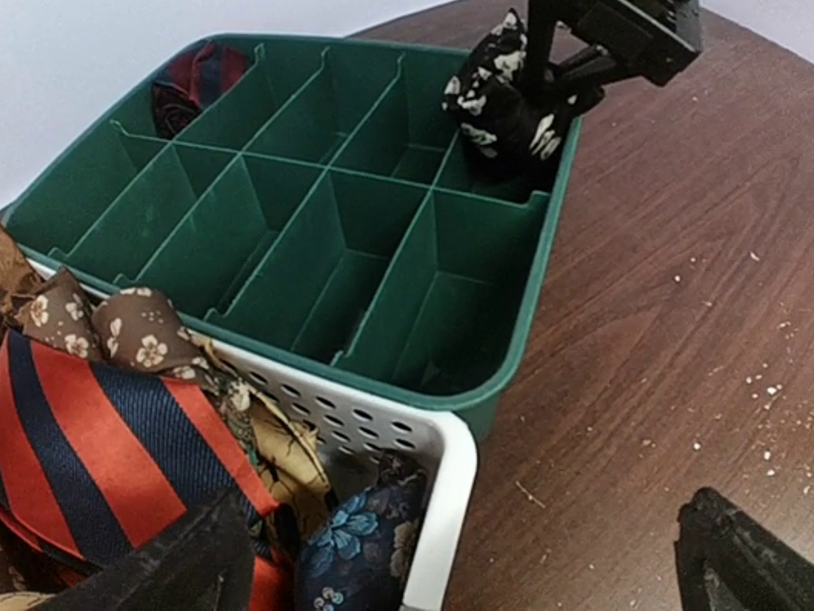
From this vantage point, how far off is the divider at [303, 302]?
0.274 m
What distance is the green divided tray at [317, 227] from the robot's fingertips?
0.208 m
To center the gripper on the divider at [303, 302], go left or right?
left
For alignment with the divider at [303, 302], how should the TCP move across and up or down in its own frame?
left 0.088 m, down 0.049 m
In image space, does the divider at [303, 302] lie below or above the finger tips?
above
